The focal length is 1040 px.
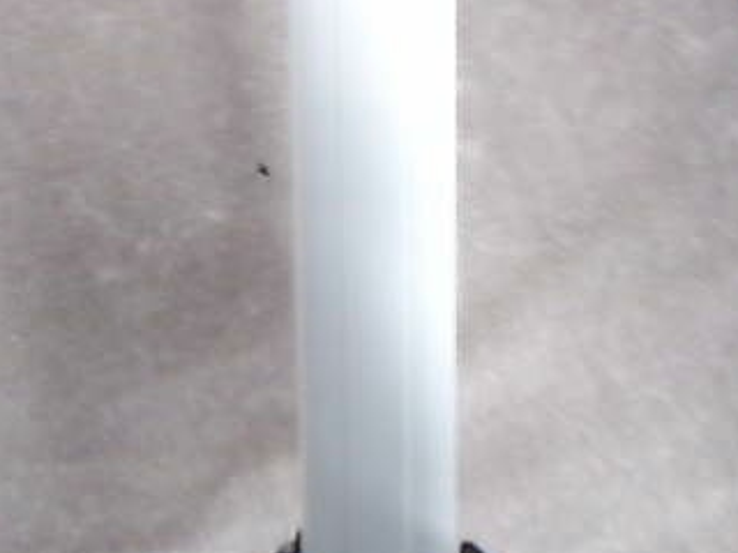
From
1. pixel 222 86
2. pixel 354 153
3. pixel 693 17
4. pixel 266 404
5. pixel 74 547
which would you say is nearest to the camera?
pixel 354 153

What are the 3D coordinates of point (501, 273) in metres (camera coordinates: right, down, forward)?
(0.040, -0.001, 0.315)

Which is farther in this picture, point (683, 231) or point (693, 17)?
point (693, 17)

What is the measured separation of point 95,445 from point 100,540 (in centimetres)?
2.5

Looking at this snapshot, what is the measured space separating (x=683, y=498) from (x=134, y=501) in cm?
15.5

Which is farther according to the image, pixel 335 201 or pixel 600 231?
pixel 600 231

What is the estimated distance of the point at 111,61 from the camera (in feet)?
1.05

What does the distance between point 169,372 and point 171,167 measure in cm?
6.3

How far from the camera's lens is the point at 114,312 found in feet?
0.96

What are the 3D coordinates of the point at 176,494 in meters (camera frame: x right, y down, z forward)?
(-0.051, 0.058, 0.276)

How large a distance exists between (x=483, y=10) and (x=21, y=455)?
199mm

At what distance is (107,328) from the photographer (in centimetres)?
29.0

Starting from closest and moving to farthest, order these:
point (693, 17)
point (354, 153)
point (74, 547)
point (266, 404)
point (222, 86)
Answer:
point (354, 153) → point (74, 547) → point (266, 404) → point (222, 86) → point (693, 17)

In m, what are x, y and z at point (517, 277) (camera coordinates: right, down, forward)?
(0.045, 0.000, 0.315)

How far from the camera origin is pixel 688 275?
32.5 cm

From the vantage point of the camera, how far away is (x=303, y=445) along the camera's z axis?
0.11m

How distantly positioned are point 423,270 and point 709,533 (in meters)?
0.22

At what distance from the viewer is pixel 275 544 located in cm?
27.5

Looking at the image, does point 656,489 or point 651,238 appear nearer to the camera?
point 656,489

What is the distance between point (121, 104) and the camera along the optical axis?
1.038 feet

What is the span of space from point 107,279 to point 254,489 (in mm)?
72

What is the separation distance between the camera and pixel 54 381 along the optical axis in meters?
0.28

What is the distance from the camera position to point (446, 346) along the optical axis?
11.2 centimetres
